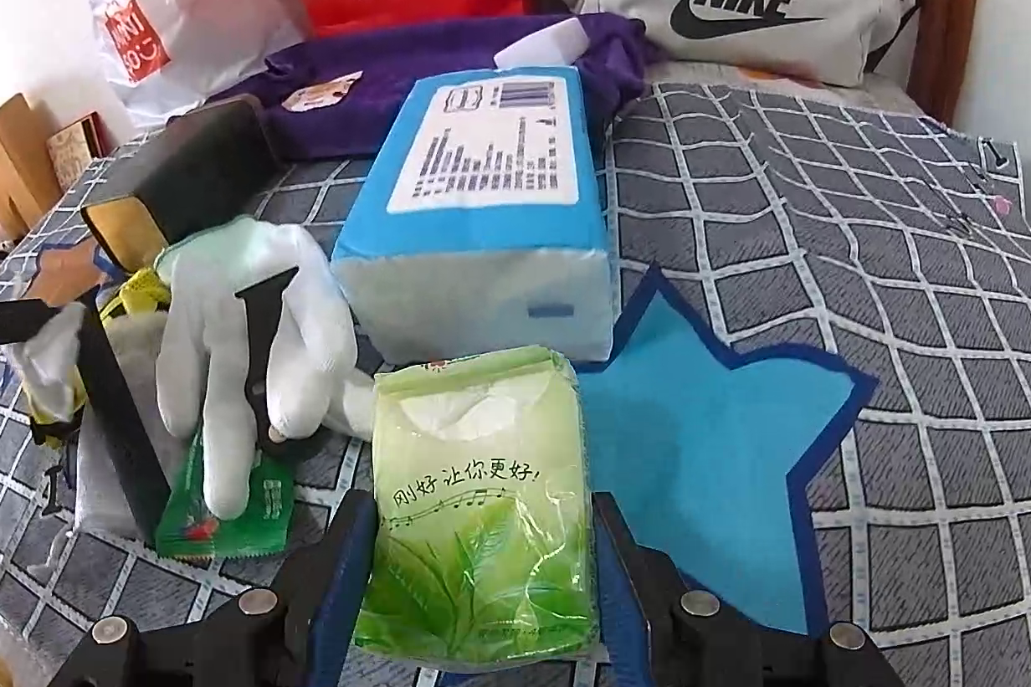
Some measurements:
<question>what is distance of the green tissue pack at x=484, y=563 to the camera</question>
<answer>10.4 centimeters.</answer>
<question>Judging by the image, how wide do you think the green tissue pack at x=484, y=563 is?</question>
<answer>4.6 centimeters.</answer>
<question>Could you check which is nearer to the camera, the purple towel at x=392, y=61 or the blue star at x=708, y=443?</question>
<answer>The blue star.</answer>
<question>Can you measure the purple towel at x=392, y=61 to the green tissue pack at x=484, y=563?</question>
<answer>47.2 centimeters.</answer>
